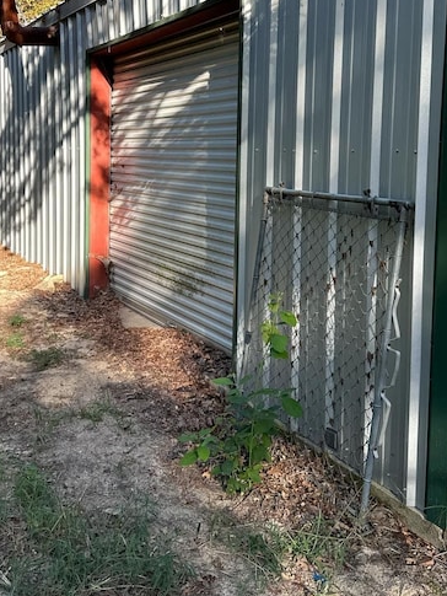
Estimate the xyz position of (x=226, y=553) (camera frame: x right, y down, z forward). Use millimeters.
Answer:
(6, 1003, 2760)

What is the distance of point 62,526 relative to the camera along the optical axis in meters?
2.82

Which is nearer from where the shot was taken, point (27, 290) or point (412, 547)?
point (412, 547)

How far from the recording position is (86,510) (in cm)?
299

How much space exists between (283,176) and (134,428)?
1686 mm

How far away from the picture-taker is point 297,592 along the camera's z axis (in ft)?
8.35

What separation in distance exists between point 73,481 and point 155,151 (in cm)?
323

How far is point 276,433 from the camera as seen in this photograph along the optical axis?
11.6ft

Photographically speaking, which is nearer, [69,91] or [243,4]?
[243,4]

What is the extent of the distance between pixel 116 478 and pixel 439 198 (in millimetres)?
2005

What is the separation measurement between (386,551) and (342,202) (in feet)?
4.78

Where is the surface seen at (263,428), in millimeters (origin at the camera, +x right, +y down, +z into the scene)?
(174, 573, 3052)

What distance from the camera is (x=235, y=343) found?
13.8 ft

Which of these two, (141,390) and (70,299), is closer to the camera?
(141,390)

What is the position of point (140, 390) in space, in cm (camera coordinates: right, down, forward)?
(-56, 61, 448)

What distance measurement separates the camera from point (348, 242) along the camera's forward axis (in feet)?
10.1

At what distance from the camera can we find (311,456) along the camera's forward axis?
11.1 ft

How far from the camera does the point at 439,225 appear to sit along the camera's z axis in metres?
2.56

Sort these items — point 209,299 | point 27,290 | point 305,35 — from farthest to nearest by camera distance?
point 27,290 → point 209,299 → point 305,35

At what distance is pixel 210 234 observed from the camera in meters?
4.85

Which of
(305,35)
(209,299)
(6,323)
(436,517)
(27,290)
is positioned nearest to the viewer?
(436,517)

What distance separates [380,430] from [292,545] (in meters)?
0.57

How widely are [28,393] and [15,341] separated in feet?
3.89
